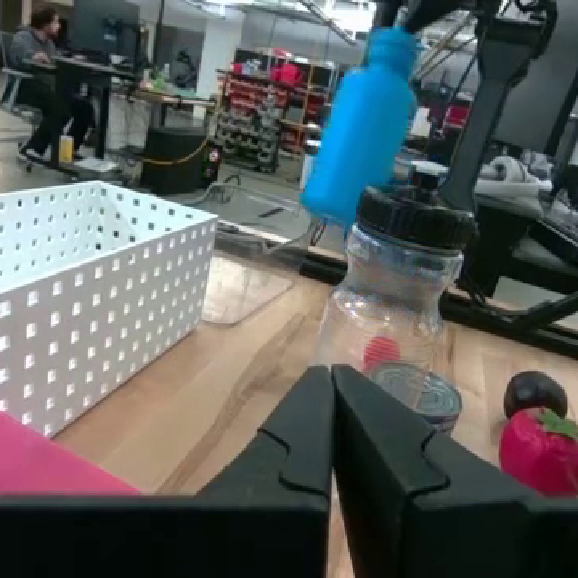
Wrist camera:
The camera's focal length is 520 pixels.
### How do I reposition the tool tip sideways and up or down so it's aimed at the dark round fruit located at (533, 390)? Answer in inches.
Right: 8.7 inches, then down: 7.6 inches

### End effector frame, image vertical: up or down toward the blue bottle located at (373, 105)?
Up

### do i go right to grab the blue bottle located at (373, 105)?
Yes

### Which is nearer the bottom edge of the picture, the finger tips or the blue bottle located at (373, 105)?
The finger tips

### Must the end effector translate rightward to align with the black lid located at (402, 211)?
Yes

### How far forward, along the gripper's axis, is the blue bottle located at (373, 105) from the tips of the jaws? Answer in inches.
9.1 inches

